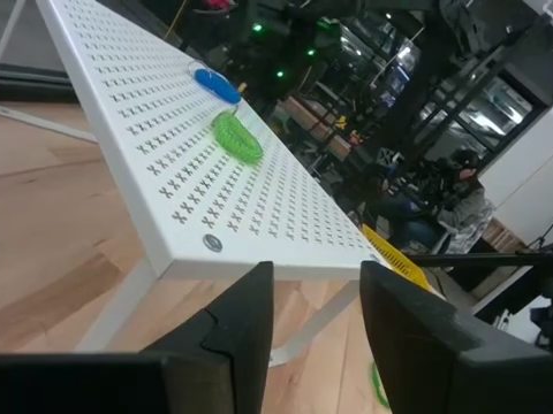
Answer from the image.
depth check: pixel 302,294 vs pixel 519,171, which is farther
Answer:
pixel 519,171
In terms of distance to the camera, which is greater: pixel 31,36 or pixel 65,238?
Answer:
pixel 31,36
Which is farther away in this picture, pixel 515,105 or pixel 210,311?
Answer:
pixel 515,105
For this image, determine the depth of pixel 434,316.
Answer:
approximately 6.9 cm
